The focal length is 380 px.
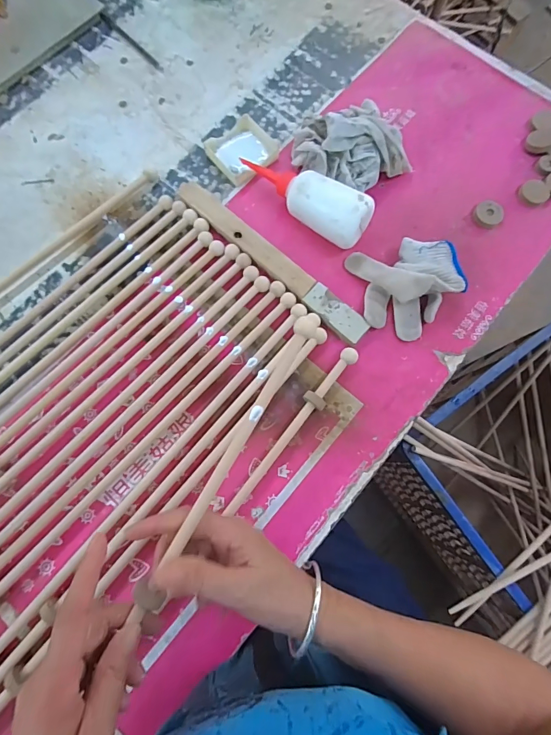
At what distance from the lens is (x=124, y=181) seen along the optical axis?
495 mm

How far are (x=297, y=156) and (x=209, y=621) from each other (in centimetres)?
54.6

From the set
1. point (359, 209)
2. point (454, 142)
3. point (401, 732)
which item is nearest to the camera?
point (401, 732)

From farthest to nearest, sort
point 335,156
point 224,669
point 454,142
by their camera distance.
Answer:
point 454,142 > point 335,156 > point 224,669

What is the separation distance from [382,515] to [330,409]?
71.9cm

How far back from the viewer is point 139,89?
20.79 inches

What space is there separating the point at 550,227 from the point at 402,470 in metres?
0.499

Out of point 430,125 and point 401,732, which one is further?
point 430,125

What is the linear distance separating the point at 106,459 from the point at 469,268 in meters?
0.484

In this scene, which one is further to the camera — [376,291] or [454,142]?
[454,142]

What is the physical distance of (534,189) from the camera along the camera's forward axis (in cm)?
48.6

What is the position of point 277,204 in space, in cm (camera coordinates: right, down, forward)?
(0.3, -21.1, 48.5)

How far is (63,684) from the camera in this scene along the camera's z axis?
23.0 cm

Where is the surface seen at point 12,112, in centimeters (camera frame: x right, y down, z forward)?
(-36.1, -35.1, 51.8)

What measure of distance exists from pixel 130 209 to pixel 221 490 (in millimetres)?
367

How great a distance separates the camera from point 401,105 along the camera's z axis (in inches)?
20.82

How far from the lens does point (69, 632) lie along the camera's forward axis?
9.59 inches

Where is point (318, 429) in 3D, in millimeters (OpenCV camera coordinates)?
(48, 69, 421)

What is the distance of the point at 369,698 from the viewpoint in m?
0.260

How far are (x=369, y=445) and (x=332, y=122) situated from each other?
0.376 meters

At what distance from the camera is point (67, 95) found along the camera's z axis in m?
0.526

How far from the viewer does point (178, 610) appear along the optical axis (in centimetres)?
37.4

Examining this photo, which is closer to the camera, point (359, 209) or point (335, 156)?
point (359, 209)
